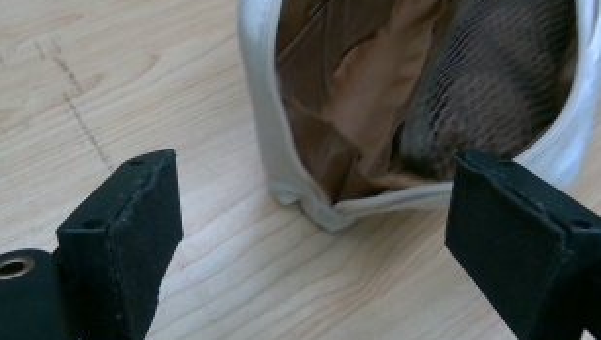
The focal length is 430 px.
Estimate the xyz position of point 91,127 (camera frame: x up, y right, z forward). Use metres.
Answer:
(0.021, -0.104, 0.207)

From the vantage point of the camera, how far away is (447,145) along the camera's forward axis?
13.9 cm

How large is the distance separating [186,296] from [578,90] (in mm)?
151

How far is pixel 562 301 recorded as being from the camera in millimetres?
75

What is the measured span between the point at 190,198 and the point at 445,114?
4.41 inches

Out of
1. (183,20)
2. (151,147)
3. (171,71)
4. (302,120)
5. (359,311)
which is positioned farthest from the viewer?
(183,20)

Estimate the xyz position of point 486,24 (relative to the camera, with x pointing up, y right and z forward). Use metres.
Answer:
(0.062, 0.080, 0.187)

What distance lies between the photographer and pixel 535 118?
5.77 inches

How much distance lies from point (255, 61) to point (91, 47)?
0.158m

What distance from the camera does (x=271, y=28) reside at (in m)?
0.127

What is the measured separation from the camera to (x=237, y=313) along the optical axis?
6.36 inches

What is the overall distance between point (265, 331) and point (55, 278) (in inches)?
4.10

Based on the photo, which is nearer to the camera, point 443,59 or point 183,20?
point 443,59

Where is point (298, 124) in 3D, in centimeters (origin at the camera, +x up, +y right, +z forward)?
(1.5, -0.1, 14.4)

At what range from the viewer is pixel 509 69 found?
16.2 centimetres

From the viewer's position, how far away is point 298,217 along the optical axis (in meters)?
0.190

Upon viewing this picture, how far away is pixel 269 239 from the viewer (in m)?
0.182

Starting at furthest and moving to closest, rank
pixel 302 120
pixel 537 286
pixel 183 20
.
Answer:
pixel 183 20
pixel 302 120
pixel 537 286

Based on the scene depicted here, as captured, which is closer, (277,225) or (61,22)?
(277,225)

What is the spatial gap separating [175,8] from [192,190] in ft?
0.464

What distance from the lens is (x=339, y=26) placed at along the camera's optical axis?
0.708ft

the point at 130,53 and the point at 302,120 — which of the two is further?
the point at 130,53

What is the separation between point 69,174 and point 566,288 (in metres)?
0.191
